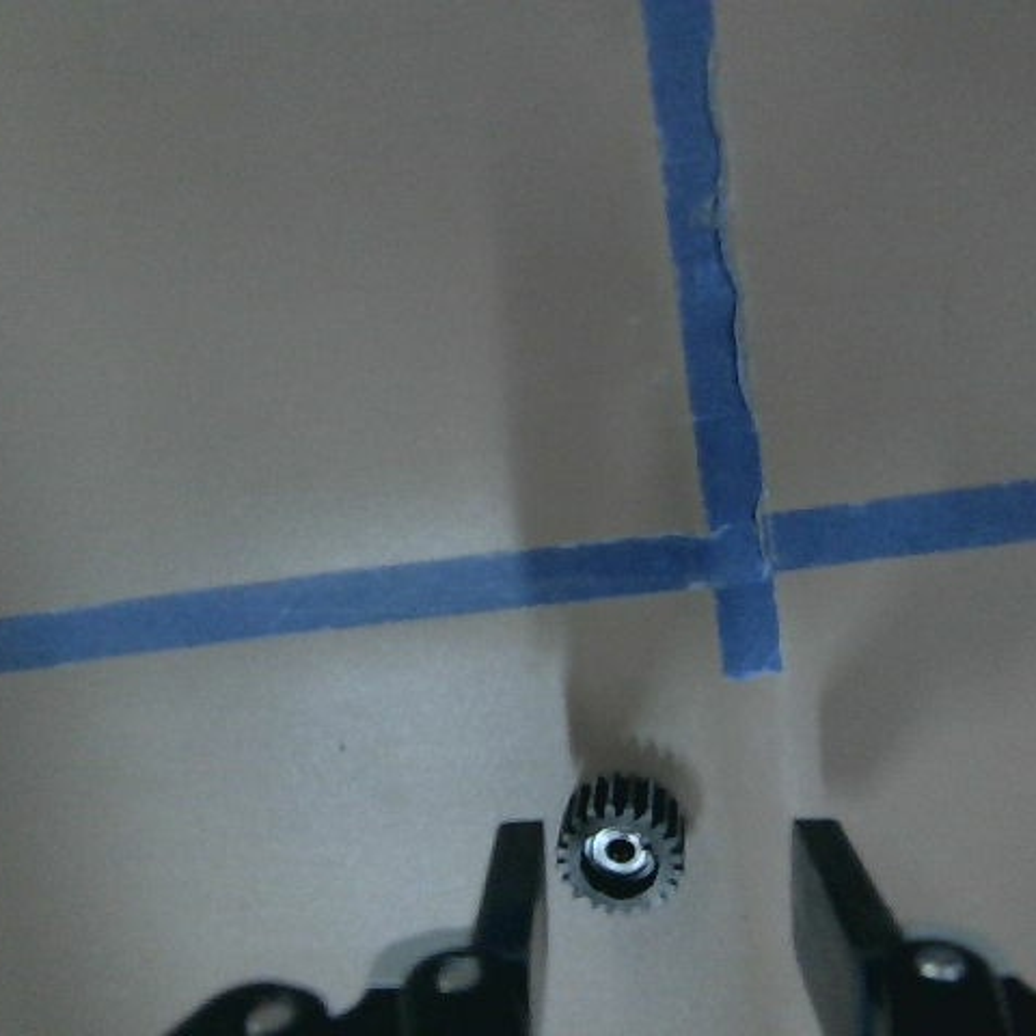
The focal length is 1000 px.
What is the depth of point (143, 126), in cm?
15.3
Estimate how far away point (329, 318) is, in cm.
15.8
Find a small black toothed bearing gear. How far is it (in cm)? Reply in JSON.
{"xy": [620, 847], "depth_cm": 17.1}
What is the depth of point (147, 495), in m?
0.168
